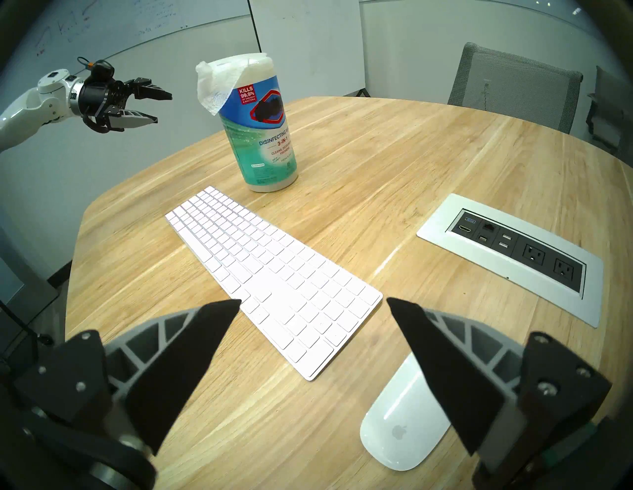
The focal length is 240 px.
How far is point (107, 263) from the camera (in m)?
0.38
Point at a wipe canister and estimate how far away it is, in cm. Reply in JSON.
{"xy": [238, 87], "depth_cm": 32.1}
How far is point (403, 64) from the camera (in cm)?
216.5
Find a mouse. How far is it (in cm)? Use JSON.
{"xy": [405, 422], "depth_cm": 16.2}
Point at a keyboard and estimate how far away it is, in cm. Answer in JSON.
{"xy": [302, 300], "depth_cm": 26.6}
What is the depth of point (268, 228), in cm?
36.1
